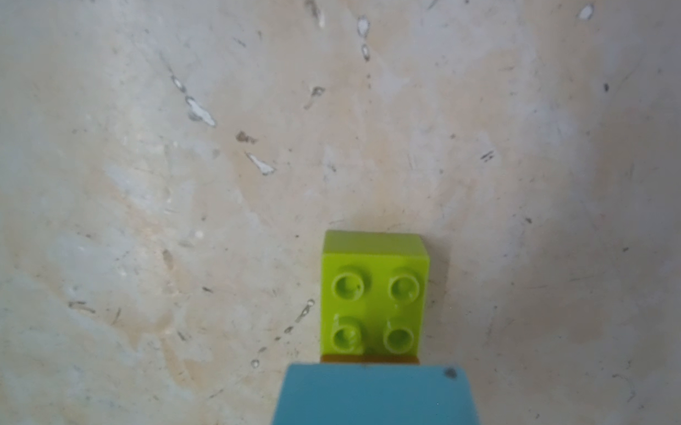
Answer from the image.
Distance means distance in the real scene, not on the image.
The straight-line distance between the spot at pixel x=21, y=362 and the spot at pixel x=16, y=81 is four inches.
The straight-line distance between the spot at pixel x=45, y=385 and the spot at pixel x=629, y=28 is nine inches.
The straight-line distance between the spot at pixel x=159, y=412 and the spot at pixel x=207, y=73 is five inches.
